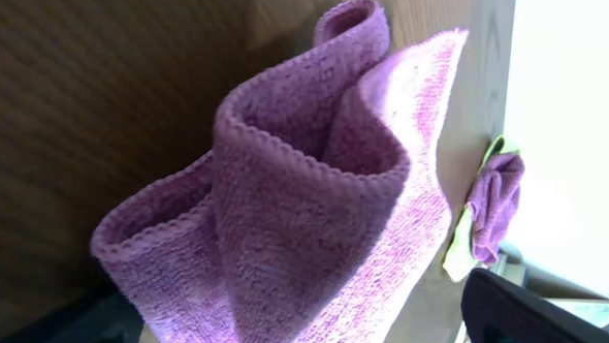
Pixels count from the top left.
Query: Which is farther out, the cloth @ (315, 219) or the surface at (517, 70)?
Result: the surface at (517, 70)
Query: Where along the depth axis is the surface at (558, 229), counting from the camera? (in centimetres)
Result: around 90.8 cm
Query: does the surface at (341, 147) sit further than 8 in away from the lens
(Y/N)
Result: N
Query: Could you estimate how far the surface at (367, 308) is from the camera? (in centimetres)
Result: around 14.1 cm
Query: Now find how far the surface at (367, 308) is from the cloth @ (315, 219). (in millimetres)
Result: around 86 mm
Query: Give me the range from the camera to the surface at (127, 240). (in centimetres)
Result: around 7.8 cm
